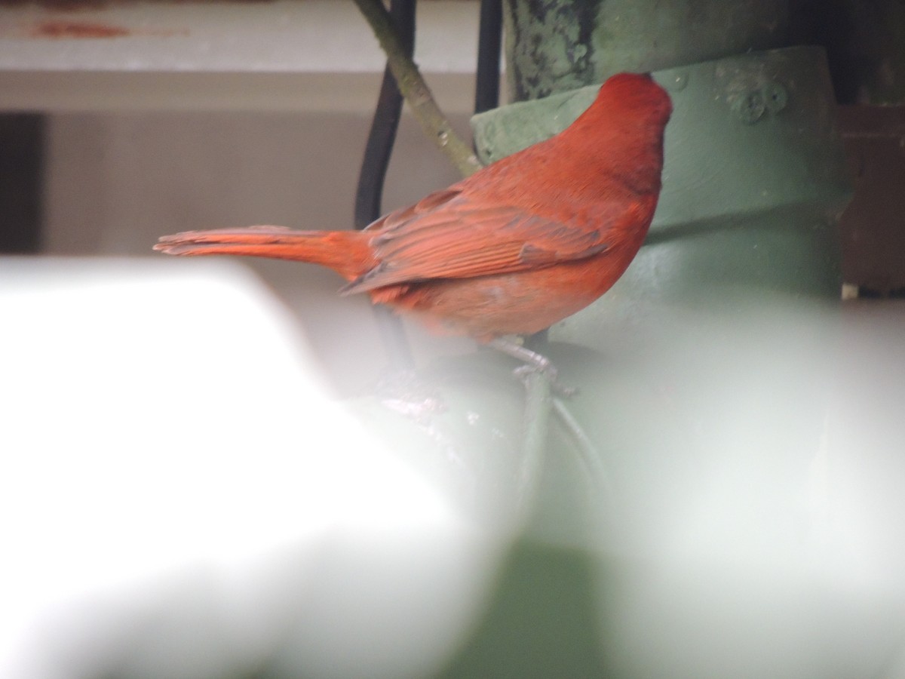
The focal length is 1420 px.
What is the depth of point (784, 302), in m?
0.463
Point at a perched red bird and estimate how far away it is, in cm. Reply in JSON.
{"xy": [498, 225], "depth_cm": 46.3}
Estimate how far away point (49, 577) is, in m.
0.319
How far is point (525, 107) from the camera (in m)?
0.488
